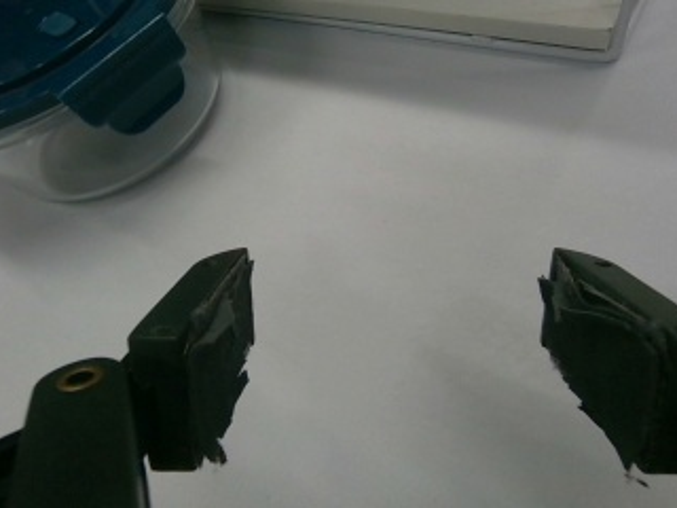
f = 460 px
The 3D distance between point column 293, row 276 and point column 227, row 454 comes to 6.7 cm.
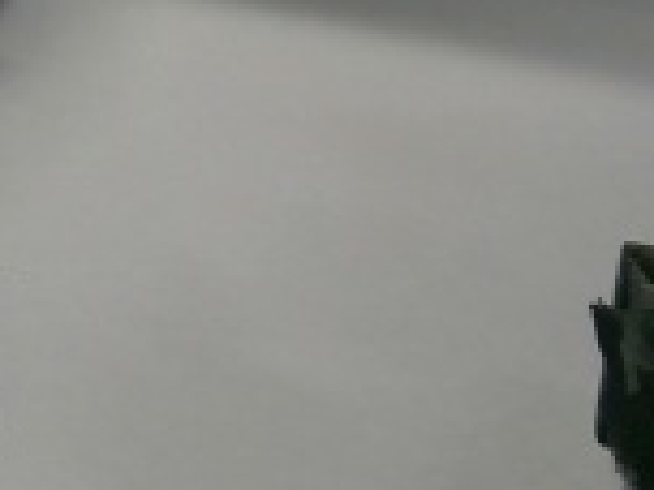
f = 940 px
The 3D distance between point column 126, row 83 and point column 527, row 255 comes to 11.4 cm.
